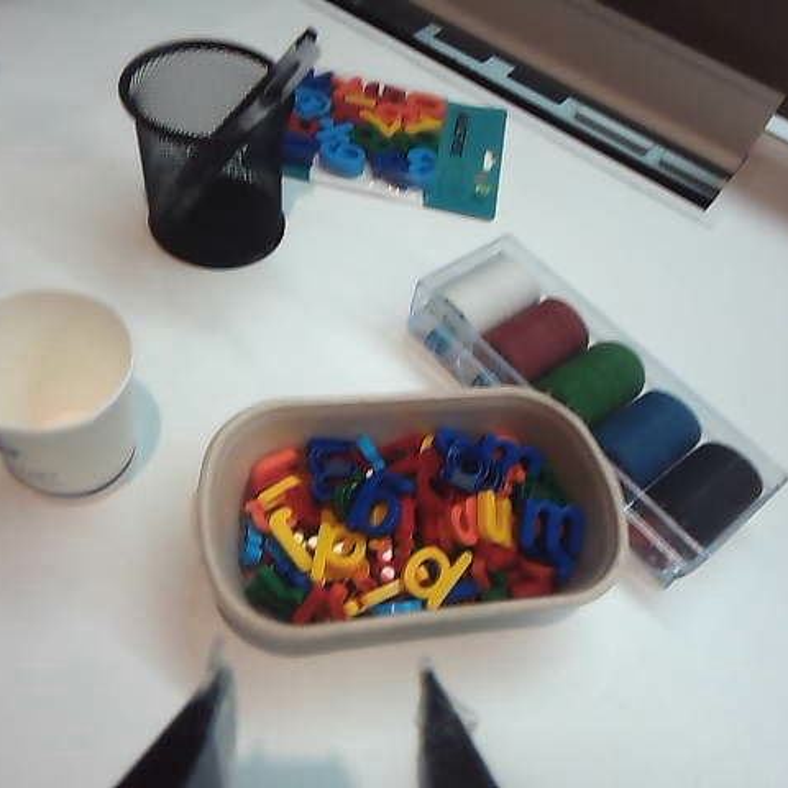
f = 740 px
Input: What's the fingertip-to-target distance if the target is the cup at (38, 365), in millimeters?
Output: My estimate: 298 mm.
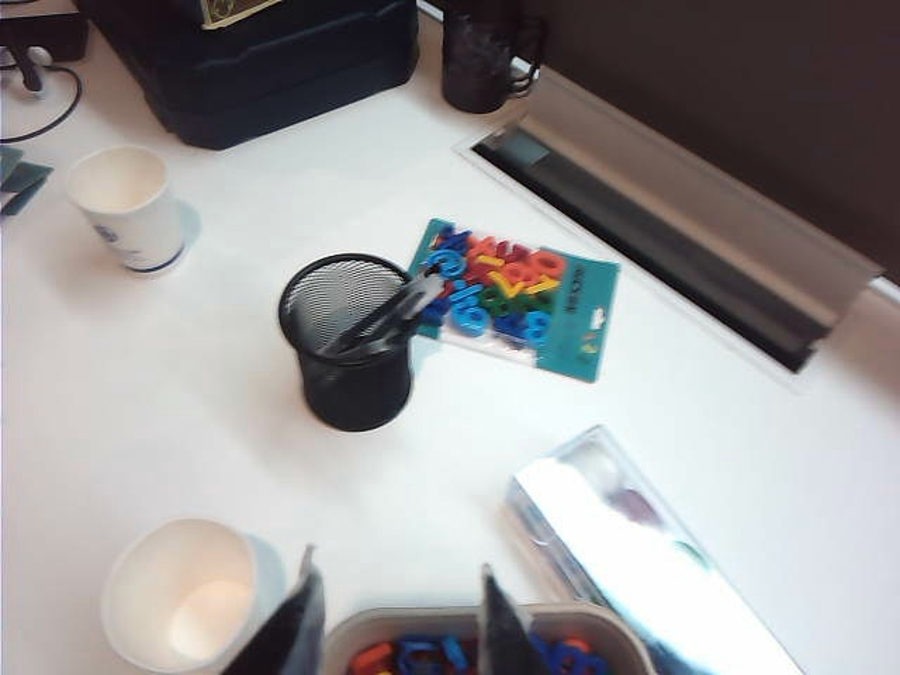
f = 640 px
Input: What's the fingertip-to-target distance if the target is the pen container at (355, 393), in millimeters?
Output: My estimate: 330 mm.
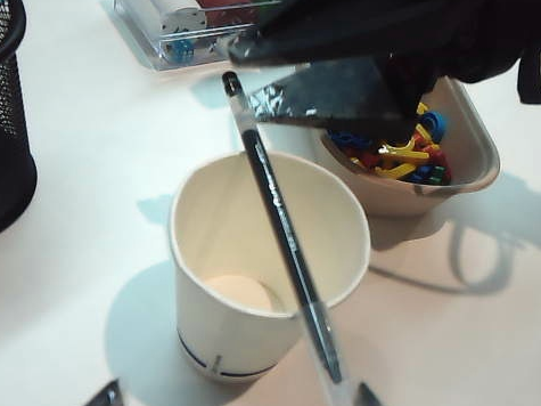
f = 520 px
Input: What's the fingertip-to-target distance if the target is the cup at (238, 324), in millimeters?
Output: My estimate: 76 mm.
